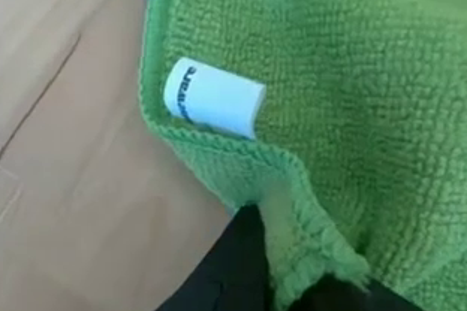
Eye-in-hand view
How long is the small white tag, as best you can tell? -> Around 2.2 centimetres
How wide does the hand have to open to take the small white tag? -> Around 1.3 centimetres
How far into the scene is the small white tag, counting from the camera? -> Around 11.3 centimetres
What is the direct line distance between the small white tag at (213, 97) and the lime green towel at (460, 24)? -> Around 5.8 centimetres
